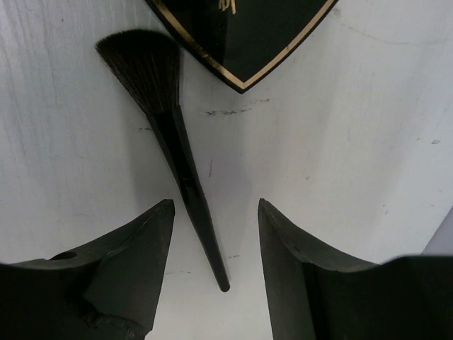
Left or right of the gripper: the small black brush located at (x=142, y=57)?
Left
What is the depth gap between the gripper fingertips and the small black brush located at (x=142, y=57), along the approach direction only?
2.2cm
